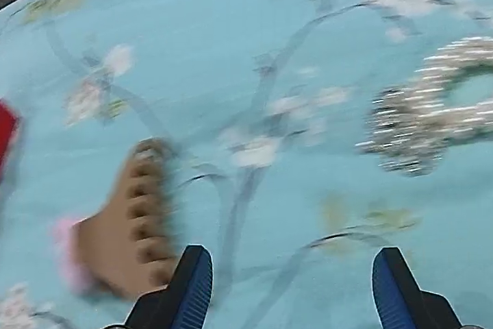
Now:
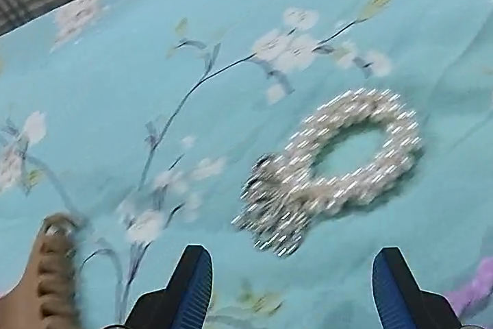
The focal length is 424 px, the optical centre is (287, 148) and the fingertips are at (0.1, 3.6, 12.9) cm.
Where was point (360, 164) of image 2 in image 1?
[486, 98]
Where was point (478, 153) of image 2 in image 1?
out of view
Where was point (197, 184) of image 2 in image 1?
[320, 110]
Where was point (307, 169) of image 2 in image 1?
[436, 99]
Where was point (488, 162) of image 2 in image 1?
out of view
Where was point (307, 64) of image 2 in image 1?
[425, 13]
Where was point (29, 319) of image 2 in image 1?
[117, 242]
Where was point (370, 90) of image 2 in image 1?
[489, 38]
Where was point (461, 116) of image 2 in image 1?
out of view
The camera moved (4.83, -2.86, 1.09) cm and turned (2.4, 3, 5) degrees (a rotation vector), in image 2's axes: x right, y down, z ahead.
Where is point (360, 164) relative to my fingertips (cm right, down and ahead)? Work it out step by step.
Same point in image 1: (486, 98)
Lens distortion: too large to triangulate
Depth ≈ 17.1 cm
Right of the camera = (x - centre x) · depth / focal length = (360 - 287) · 17.1 / 424 = 2.9 cm
Down from the camera = (y - centre y) · depth / focal length = (164 - 148) · 17.1 / 424 = 0.6 cm
Offset = (right, down, depth) - fingertips = (2.9, 0.6, 17.1) - (0.1, 3.6, 12.9) = (2.8, -3.0, 4.2) cm
Would the fingertips close on that exact spot? no
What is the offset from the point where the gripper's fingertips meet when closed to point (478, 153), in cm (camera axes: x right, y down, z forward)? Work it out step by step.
Same point in image 1: out of view, so can't triangulate
Depth ≈ 15.8 cm
Right of the camera ≈ 7.7 cm
Down from the camera ≈ 0.2 cm
Offset = (right, down, depth) - fingertips = (7.7, 0.2, 15.8) - (0.1, 3.6, 12.9) = (7.6, -3.4, 2.9) cm
Would the fingertips close on that exact spot? no
